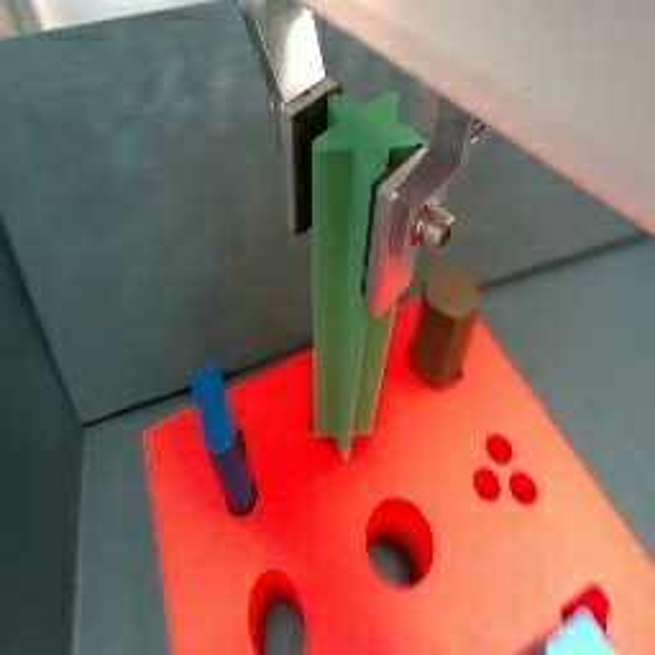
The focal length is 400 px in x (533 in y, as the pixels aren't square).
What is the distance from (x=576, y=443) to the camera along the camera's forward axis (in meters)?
0.291

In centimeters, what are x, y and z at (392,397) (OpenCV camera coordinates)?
(4.6, 3.2, 25.5)

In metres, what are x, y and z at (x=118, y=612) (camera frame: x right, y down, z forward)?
(-0.123, 0.130, 0.243)

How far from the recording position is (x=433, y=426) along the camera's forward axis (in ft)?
0.802

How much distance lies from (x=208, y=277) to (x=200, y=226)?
30 millimetres

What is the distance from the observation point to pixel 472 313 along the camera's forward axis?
0.223 meters

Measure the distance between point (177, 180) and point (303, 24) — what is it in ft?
0.666

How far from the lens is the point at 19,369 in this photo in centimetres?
25.8

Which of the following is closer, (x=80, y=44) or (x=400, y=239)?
(x=400, y=239)

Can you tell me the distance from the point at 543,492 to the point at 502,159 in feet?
0.739

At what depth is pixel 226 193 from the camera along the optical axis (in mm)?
306

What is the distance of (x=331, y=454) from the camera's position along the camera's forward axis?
0.237 metres

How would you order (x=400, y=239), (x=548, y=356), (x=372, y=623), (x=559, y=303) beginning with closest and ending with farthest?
(x=400, y=239), (x=372, y=623), (x=548, y=356), (x=559, y=303)

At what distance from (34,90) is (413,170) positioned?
29.0 centimetres

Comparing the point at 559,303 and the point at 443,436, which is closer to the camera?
the point at 443,436

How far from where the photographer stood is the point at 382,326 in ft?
0.567

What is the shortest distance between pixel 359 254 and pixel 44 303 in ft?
0.850

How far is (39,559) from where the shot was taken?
23.1 centimetres

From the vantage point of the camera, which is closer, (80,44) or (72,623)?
(72,623)

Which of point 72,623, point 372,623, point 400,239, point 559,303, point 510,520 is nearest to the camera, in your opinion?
point 400,239

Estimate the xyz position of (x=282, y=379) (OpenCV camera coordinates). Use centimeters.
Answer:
(-2.4, 2.4, 26.4)

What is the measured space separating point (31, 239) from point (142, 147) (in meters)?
0.091

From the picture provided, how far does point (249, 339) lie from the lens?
1.054 feet
